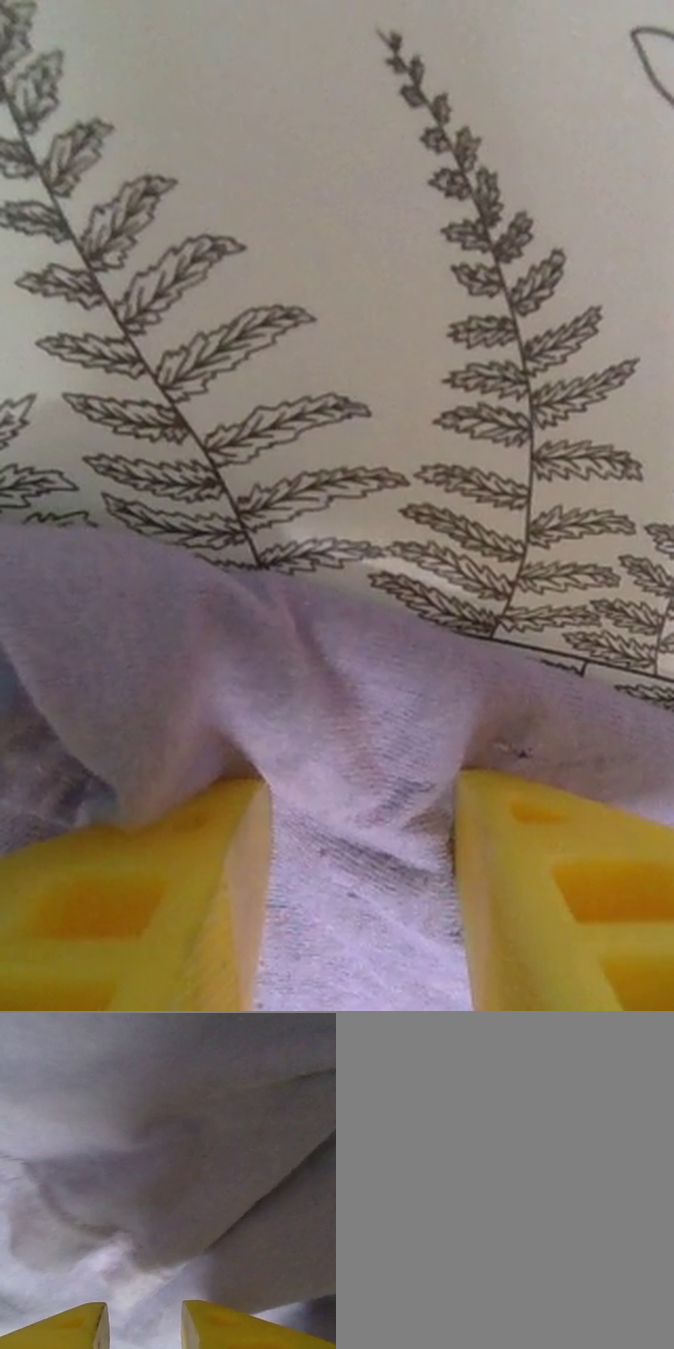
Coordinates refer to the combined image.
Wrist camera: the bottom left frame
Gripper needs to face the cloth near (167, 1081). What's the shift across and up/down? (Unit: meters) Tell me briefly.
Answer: Move the gripper 0.005 m to the right and 0.051 m up.
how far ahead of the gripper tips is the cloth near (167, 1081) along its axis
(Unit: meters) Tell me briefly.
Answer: 0.025 m.
